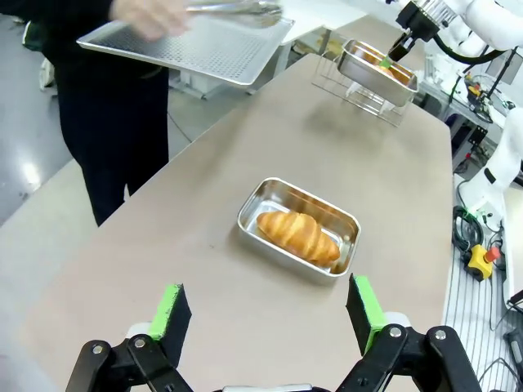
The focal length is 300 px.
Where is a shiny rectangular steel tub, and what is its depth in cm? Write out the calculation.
Position in the image: (274, 195)
Opposite edges: (281, 265), (316, 196)
Size in pixels = sqrt((316 - 281)**2 + (265 - 196)**2) = 77 px
Actual size ~ 12.6 cm
Depth = focal length * actual size / size in pixels = 300 * 12.6 / 77 = 49.1 cm
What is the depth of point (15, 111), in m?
1.791
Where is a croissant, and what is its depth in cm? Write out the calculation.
Position in the image: (295, 232)
Opposite edges: (262, 213), (339, 255)
Size in pixels = sqrt((339 - 262)**2 + (255 - 213)**2) = 88 px
Actual size ~ 14.3 cm
Depth = focal length * actual size / size in pixels = 300 * 14.3 / 88 = 48.8 cm
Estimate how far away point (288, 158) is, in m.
0.620
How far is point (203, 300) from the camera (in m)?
0.401
